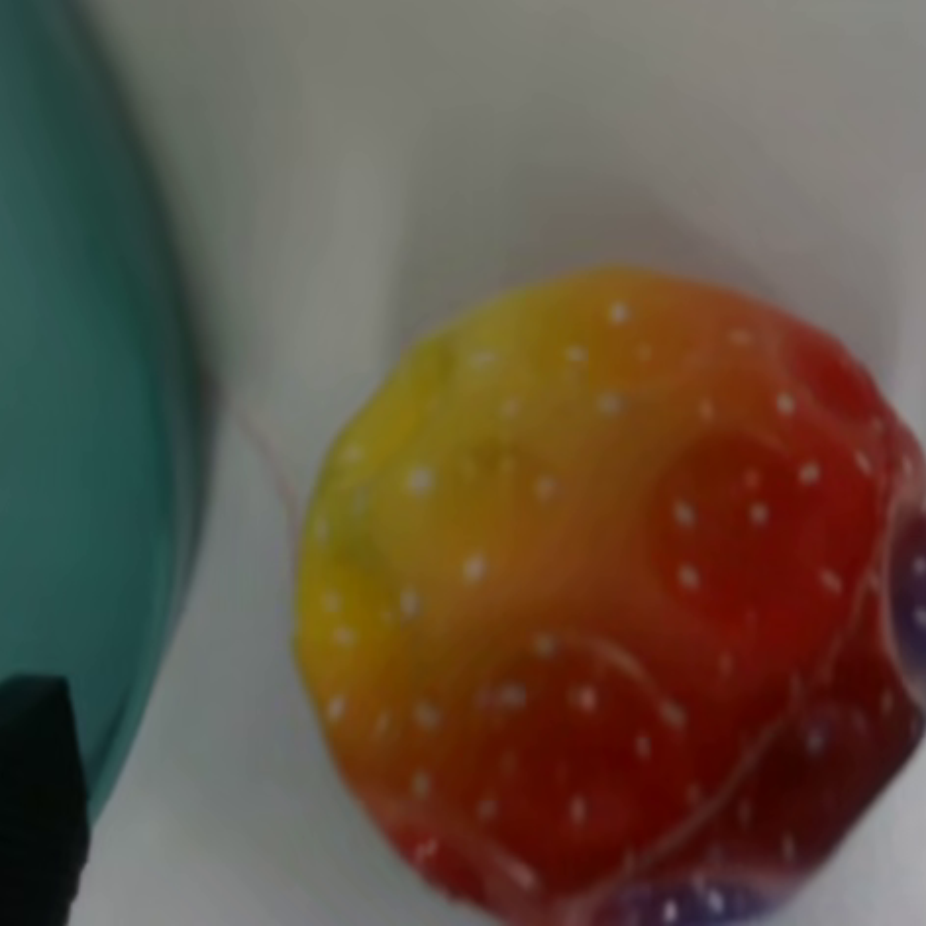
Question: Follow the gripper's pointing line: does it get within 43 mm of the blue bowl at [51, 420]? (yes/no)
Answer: no

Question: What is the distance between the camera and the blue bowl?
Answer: 173 mm

